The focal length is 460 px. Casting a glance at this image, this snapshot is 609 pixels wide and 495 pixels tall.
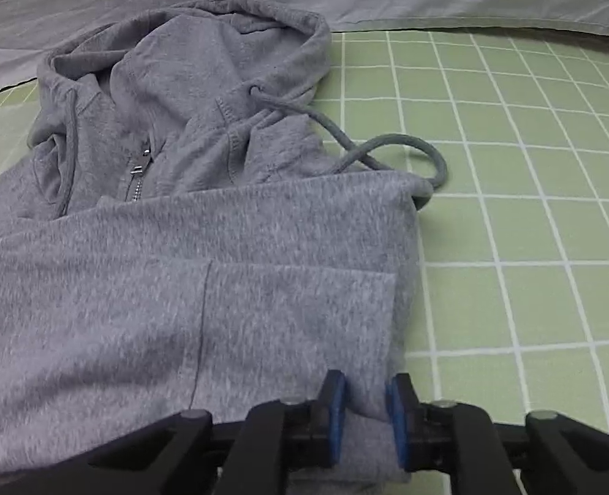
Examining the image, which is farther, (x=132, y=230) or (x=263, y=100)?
(x=263, y=100)

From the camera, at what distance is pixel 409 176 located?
0.20 m

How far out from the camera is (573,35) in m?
0.37

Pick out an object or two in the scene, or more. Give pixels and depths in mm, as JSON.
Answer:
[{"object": "hoodie", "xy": [130, 287], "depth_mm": 168}]

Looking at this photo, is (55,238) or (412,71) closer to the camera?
(55,238)

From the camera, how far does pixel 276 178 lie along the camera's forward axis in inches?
8.84

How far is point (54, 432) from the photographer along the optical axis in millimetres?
135

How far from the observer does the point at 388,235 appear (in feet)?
0.62

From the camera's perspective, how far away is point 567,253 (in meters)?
0.21

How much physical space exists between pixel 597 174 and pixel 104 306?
282 millimetres

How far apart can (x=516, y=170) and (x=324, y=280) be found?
0.528 ft

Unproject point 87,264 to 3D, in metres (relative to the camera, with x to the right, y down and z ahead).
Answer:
(-0.095, 0.006, 0.184)

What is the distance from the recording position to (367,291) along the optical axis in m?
0.15

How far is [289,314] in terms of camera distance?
0.504 feet

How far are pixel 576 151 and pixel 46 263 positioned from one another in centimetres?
30.9

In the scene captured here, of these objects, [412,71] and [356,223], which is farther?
[412,71]

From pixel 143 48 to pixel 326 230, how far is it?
0.23 m

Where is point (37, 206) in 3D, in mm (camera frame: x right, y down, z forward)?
(-165, -26, 246)
